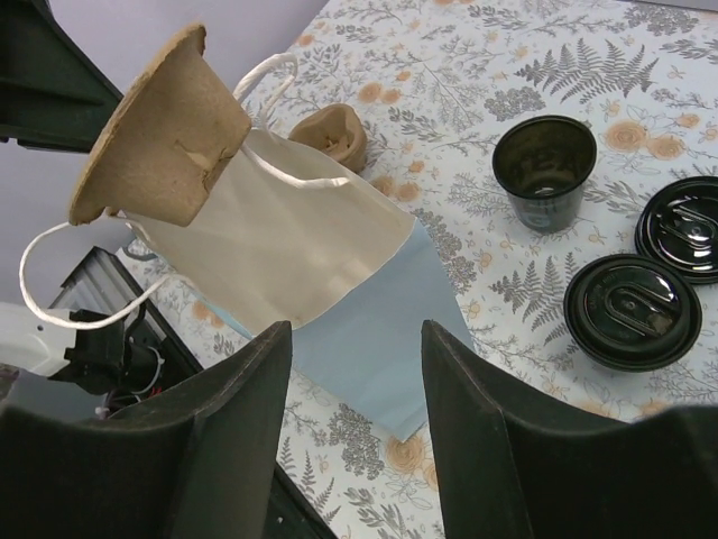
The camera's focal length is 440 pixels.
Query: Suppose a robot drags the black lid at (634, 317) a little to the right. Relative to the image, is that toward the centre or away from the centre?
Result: Away from the centre
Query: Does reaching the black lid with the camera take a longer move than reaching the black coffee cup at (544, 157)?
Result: No
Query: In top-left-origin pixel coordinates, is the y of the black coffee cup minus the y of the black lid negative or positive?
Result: Negative
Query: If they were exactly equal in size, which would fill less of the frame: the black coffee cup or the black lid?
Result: The black coffee cup
